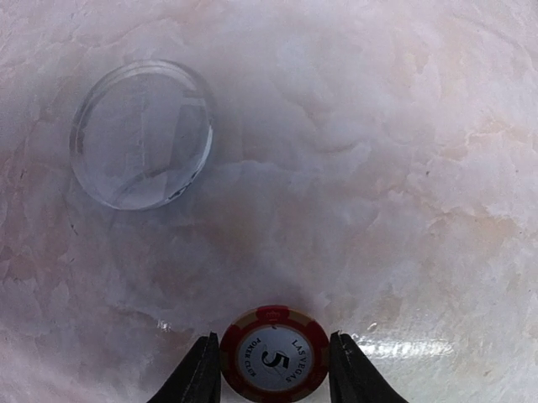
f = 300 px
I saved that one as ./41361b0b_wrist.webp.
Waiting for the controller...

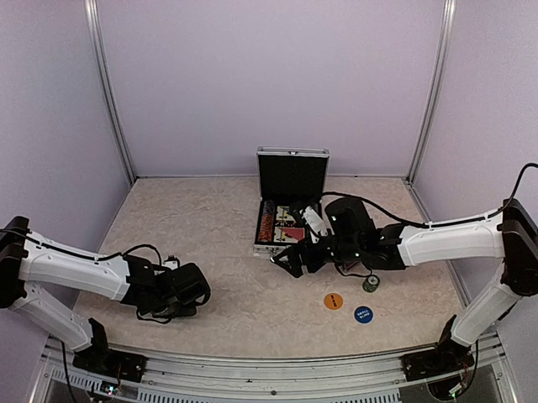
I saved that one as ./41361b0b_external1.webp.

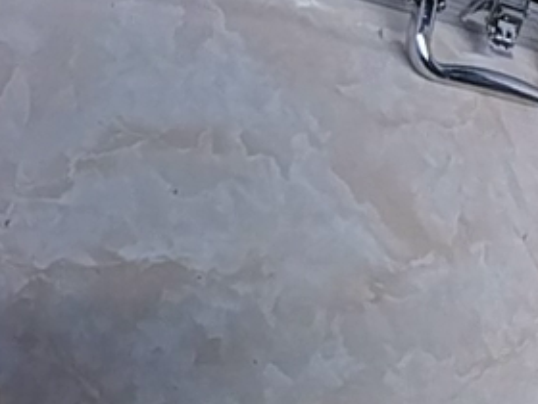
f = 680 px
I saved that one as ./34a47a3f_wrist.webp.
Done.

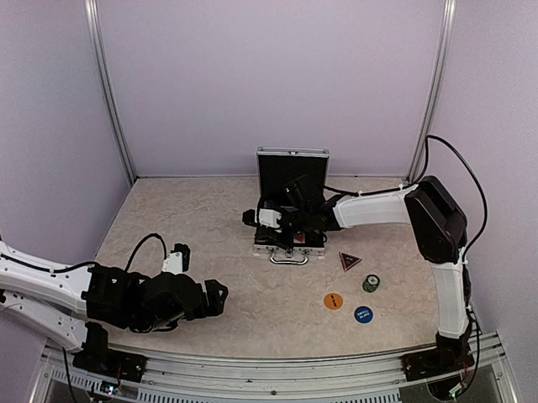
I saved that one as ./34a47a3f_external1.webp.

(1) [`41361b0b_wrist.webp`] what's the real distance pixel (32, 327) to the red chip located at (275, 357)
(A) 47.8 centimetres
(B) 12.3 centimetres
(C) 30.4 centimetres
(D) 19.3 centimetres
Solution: (B) 12.3 centimetres
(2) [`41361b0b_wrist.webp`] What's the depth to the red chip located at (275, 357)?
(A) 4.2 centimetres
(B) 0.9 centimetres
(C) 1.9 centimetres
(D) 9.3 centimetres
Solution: (D) 9.3 centimetres
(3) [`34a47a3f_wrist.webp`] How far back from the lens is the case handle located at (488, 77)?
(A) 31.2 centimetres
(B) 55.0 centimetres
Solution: (A) 31.2 centimetres
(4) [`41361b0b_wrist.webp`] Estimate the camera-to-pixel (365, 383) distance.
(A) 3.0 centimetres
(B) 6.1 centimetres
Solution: (B) 6.1 centimetres
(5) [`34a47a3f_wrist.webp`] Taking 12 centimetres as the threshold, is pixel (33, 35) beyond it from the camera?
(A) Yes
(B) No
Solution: (A) Yes
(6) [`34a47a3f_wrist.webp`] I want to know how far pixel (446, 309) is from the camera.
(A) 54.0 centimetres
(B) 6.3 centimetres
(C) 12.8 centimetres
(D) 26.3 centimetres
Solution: (D) 26.3 centimetres
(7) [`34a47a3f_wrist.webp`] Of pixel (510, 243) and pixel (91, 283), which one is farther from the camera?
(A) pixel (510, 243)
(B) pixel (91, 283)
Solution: (A) pixel (510, 243)
